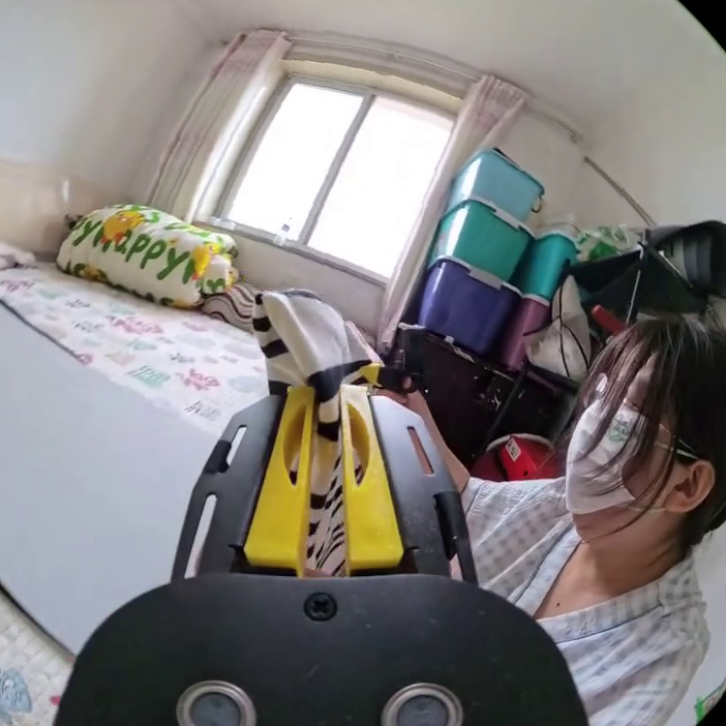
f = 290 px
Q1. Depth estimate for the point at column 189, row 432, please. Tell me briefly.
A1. The distance between the lens and the point at column 189, row 432 is 470 millimeters.

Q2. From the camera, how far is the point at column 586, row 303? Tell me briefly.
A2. The depth of the point at column 586, row 303 is 994 millimeters.

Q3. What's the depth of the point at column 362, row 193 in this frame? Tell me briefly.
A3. The camera sees the point at column 362, row 193 at a depth of 1896 millimeters.

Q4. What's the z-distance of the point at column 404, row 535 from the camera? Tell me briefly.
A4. The point at column 404, row 535 has a depth from the camera of 65 millimeters.

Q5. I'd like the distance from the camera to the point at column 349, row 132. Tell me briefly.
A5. The z-distance from the camera to the point at column 349, row 132 is 1797 millimeters.

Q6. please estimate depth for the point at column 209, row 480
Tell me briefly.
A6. The distance from the camera to the point at column 209, row 480 is 71 millimeters.

